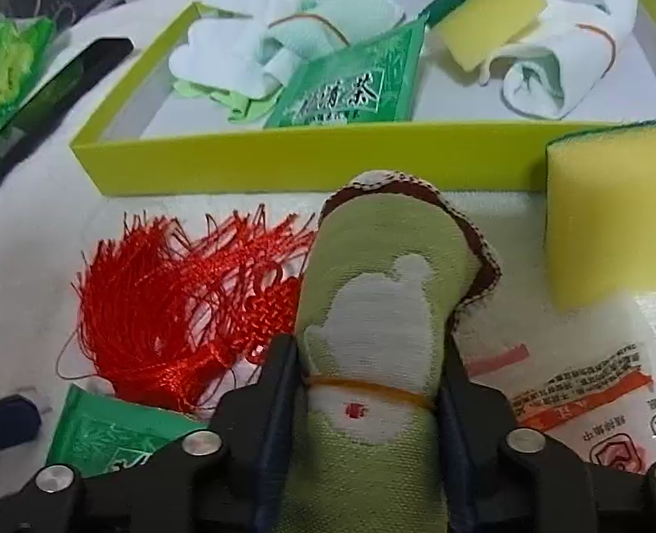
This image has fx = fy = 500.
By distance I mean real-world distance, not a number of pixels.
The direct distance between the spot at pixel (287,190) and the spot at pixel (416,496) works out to 14 centimeters.
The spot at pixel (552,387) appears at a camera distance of 12 centimeters.
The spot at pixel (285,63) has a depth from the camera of 22 centimeters.
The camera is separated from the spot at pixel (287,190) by 20 centimeters.
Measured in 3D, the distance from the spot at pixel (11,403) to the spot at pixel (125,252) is 8 centimeters.
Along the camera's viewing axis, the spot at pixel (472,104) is 20 centimeters out.
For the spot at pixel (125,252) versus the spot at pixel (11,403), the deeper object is the spot at pixel (125,252).
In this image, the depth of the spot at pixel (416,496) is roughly 8 centimeters.
